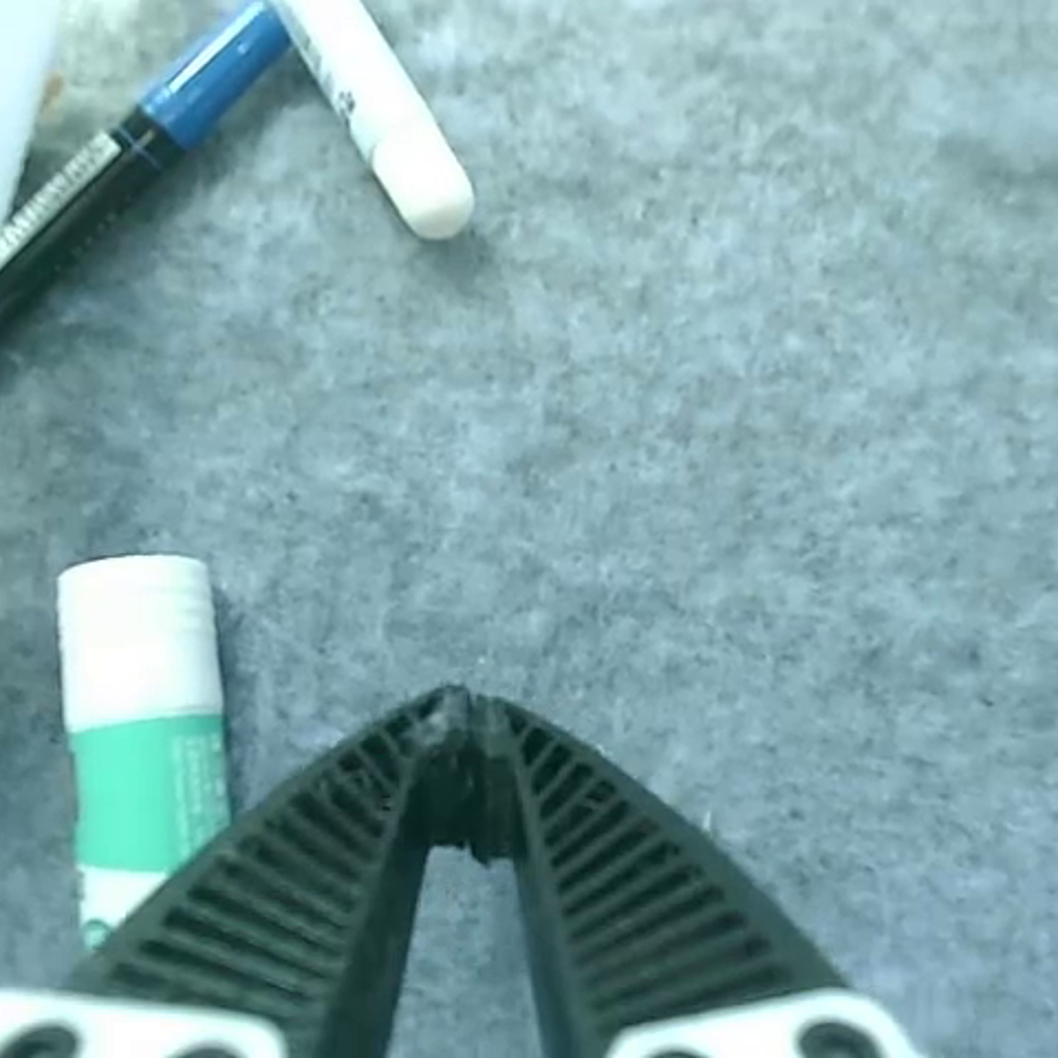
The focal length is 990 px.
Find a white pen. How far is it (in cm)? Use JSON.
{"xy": [371, 100], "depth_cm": 14.5}
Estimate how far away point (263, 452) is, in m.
0.151
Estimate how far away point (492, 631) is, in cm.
14.2
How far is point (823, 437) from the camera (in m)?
0.141
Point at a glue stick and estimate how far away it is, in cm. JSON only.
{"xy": [142, 715], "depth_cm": 13.0}
